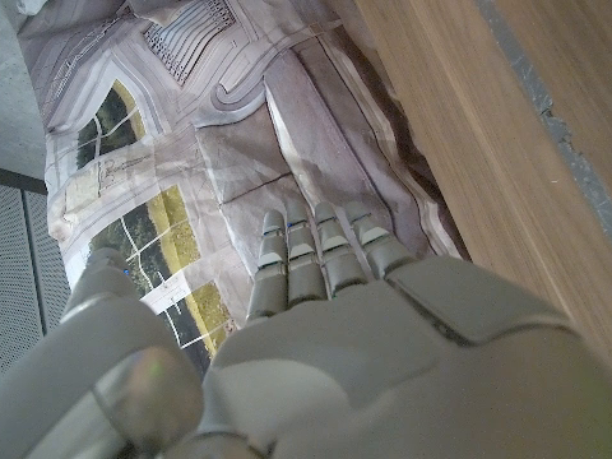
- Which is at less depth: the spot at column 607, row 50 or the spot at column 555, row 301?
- The spot at column 607, row 50.
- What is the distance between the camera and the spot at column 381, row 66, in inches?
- 21.7 inches.
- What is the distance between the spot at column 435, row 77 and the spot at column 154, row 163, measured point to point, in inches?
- 20.0 inches.
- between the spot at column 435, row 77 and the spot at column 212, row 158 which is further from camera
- The spot at column 212, row 158.
